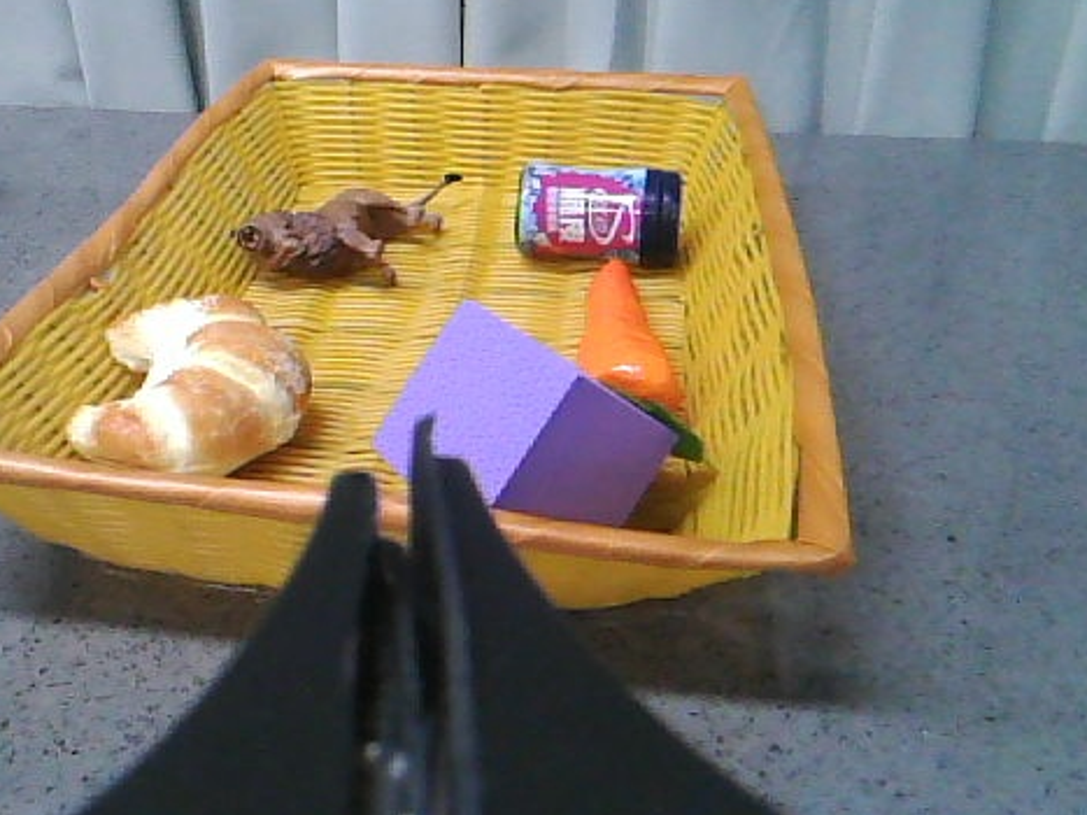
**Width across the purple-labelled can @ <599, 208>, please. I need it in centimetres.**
4.4 cm

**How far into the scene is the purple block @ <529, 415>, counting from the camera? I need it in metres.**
0.342 m

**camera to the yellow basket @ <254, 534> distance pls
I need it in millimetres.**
342 mm

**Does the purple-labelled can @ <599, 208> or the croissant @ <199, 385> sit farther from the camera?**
the purple-labelled can

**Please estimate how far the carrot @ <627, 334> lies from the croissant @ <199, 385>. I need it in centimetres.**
16.6 cm

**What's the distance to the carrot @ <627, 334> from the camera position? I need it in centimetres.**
44.7 cm

